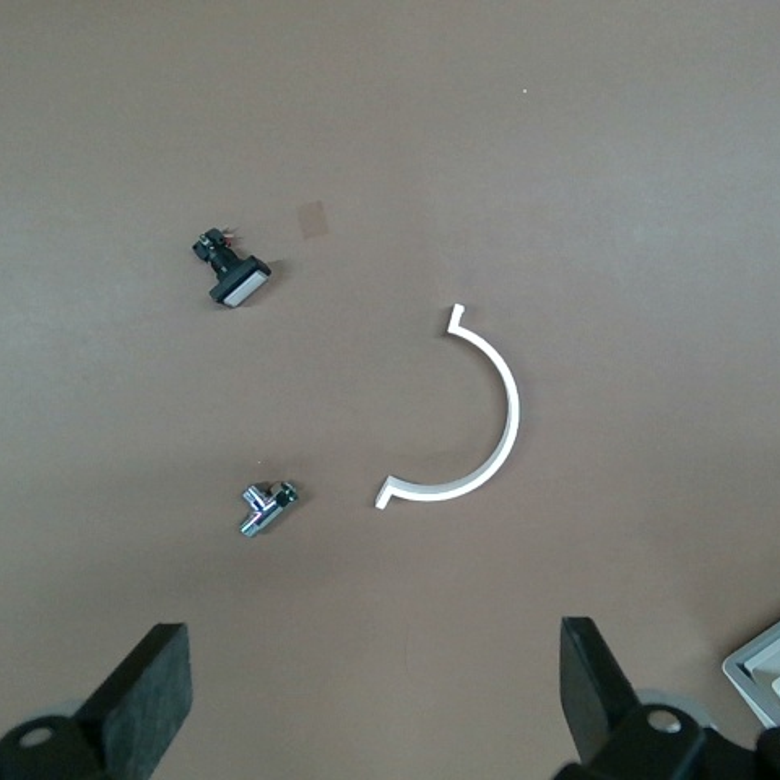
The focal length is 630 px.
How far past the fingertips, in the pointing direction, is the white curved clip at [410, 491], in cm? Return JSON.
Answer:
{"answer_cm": 40.9}
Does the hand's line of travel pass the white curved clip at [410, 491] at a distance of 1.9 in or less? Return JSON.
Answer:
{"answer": false}
